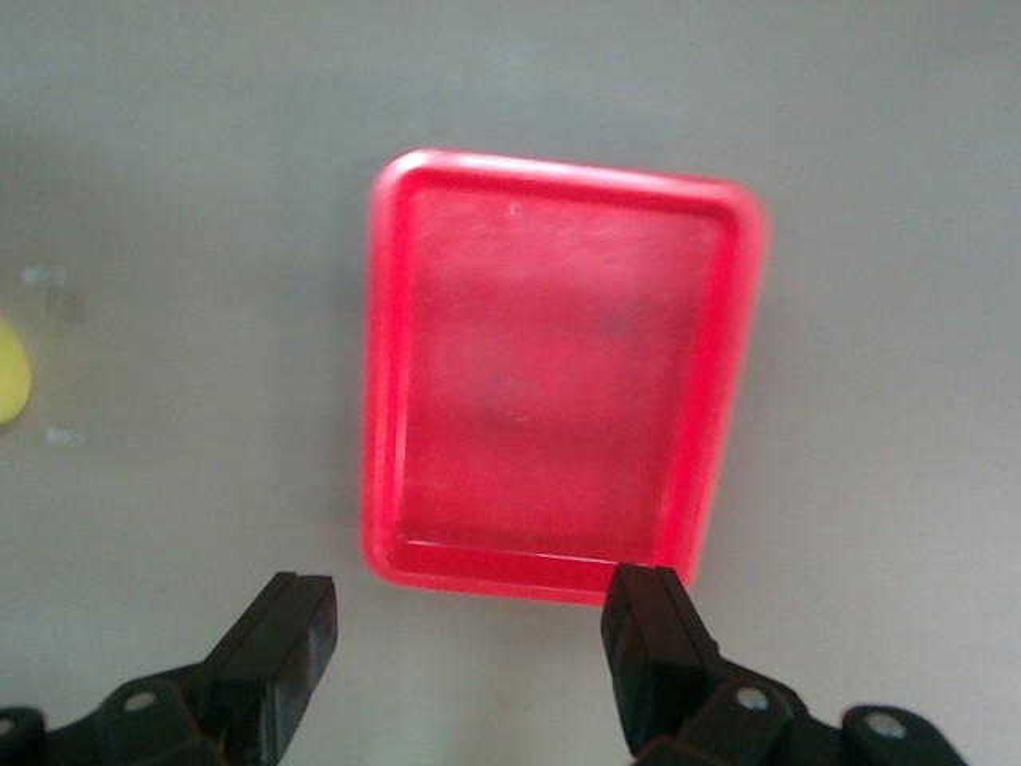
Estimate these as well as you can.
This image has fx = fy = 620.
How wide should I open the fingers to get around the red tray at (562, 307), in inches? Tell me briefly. The real width of the red tray at (562, 307) is roughly 10.4 in.
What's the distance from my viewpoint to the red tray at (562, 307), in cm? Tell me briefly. From where the picture was taken, the red tray at (562, 307) is about 45.7 cm away.
